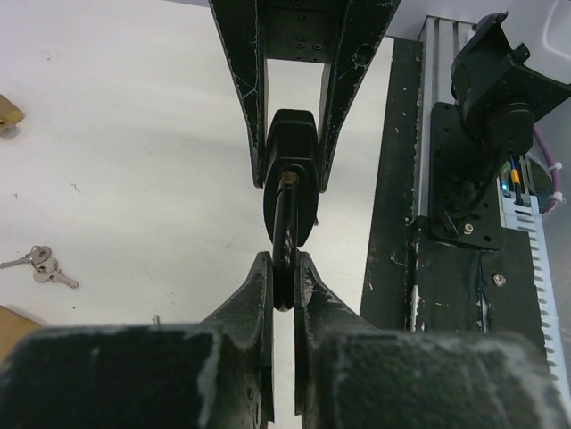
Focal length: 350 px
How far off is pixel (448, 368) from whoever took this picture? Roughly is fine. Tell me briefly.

In camera coordinates, pixel (448, 368) has a depth of 32 mm.

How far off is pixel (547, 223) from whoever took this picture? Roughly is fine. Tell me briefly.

In camera coordinates, pixel (547, 223) has a depth of 359 mm.

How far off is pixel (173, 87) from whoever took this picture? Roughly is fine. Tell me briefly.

In camera coordinates, pixel (173, 87) has a depth of 447 mm.

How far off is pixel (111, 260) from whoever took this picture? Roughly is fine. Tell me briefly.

In camera coordinates, pixel (111, 260) has a depth of 321 mm.

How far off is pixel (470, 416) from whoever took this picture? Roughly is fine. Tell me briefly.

In camera coordinates, pixel (470, 416) has a depth of 30 mm.

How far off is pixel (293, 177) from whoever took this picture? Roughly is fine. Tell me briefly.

In camera coordinates, pixel (293, 177) has a depth of 148 mm.

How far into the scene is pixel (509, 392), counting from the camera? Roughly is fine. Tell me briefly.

Relative to the camera, pixel (509, 392) sits at a depth of 31 mm.

